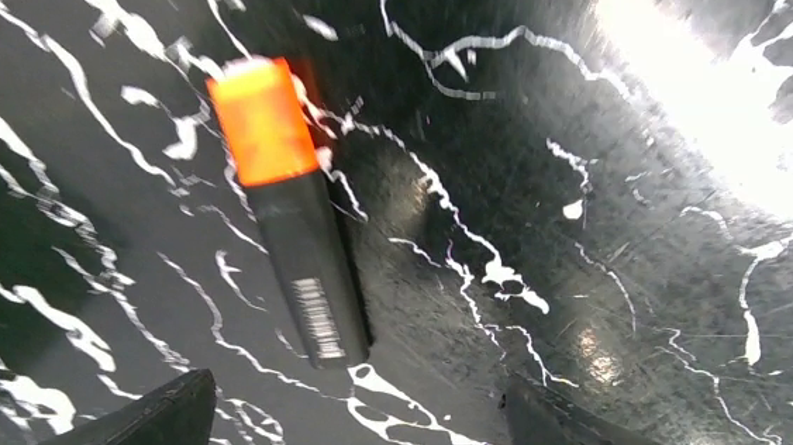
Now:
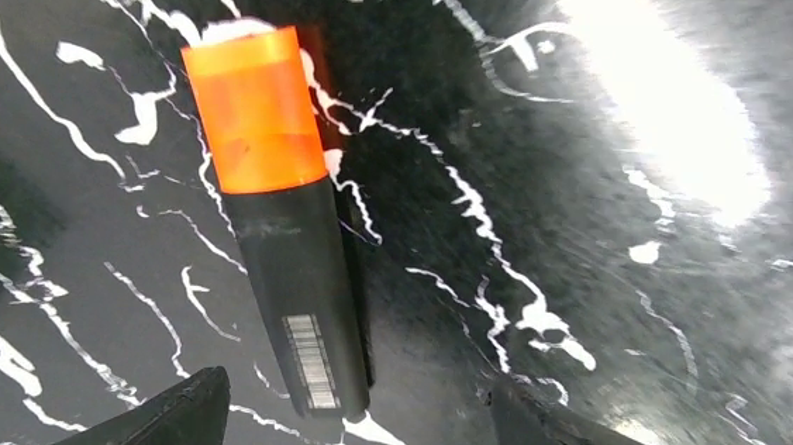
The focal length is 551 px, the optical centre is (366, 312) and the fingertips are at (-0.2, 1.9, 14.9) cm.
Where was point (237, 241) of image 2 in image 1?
[258, 226]
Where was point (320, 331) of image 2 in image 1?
[323, 291]
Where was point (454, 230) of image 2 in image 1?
[422, 204]
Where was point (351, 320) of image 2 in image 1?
[348, 284]
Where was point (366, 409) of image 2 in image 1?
[368, 361]
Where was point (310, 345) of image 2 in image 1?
[316, 303]
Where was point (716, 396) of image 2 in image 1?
[654, 330]
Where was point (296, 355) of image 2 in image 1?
[305, 312]
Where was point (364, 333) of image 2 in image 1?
[361, 296]
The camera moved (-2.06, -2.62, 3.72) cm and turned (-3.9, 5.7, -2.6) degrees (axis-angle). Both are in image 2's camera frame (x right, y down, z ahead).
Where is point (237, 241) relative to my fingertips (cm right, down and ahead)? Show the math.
Match in image 1: (258, 226)
Lens distortion: small
With the camera's turn undone = (258, 226) rotated by (3.9, -5.7, 2.6) degrees = (203, 178)
Shift in y = 178 − 241 = -63 px
Pixels from centre = 178 − 312 = -134 px
Depth = (focal length × move down − pixels from centre × move ahead) ÷ shift = (551 × (-2.62) − (-134) × 3.72) ÷ (-63) = (-1443.62 − (-498.48)) ÷ (-63) = -945.14 ÷ (-63) = 15.0 cm
Right of the camera = (x − centre x) × depth ÷ focal length = (237 − 366) × 15.0 ÷ 551 = -3.5 cm
Down from the camera = (y − centre y) × depth ÷ focal length = (241 − 312) × 15.0 ÷ 551 = -1.9 cm
Offset = (right, down, depth) − fingertips = (-3.5, -1.9, 15.0) − (-0.2, 1.9, 14.9) = (-3.3, -3.8, 0.1) cm
Would closing now pinch that exact spot? no
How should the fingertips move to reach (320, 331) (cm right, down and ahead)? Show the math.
Match in image 1: (323, 291)
Lens distortion: small
With the camera's turn undone = (323, 291) rotated by (3.9, -5.7, 2.6) degrees = (269, 250)
Shift in y = 250 − 331 = -81 px
Pixels from centre = 250 − 312 = -62 px
Depth = (focal length × move down − pixels from centre × move ahead) ÷ shift = (551 × (-2.62) − (-62) × 3.72) ÷ (-81) = (-1443.62 − (-230.64)) ÷ (-81) = -1212.98 ÷ (-81) = 15.0 cm
Right of the camera = (x − centre x) × depth ÷ focal length = (320 − 366) × 15.0 ÷ 551 = -1.3 cm
Down from the camera = (y − centre y) × depth ÷ focal length = (331 − 312) × 15.0 ÷ 551 = 0.5 cm
Offset = (right, down, depth) − fingertips = (-1.3, 0.5, 15.0) − (-0.2, 1.9, 14.9) = (-1.1, -1.4, 0.1) cm
Would closing now pinch that exact spot? maybe
